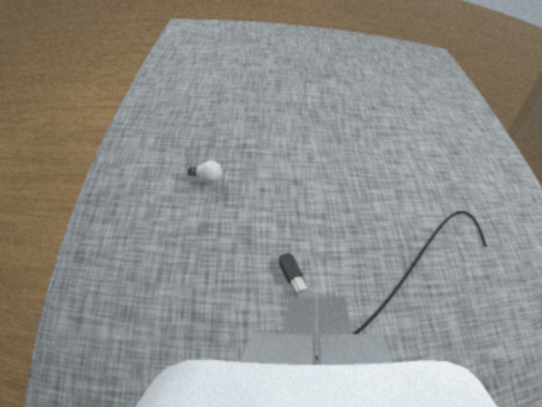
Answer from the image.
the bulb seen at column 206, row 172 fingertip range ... 0.30 m
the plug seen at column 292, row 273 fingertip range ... 0.20 m
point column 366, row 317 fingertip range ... 0.21 m
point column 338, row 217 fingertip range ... 0.28 m
